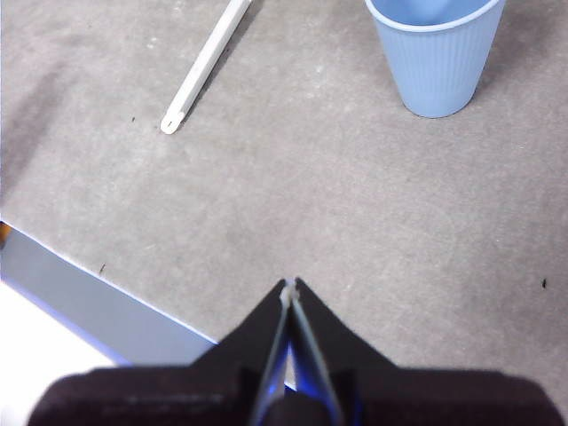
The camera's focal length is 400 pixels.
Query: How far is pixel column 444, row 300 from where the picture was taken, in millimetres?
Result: Approx. 268 millimetres
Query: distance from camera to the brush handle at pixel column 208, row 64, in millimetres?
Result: Approx. 403 millimetres
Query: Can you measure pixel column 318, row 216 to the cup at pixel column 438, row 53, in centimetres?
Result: Approx. 14.2 centimetres
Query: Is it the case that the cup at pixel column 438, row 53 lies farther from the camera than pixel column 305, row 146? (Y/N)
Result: N
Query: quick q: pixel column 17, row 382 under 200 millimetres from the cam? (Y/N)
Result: N
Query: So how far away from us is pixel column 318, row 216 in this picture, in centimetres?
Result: Approx. 31.8 centimetres
